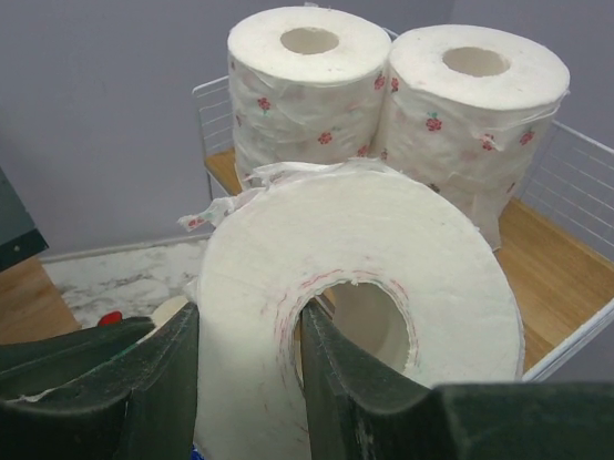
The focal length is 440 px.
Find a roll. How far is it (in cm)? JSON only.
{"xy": [476, 92], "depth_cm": 24.7}
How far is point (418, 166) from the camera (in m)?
0.28
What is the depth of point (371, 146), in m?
0.32
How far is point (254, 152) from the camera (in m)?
0.32
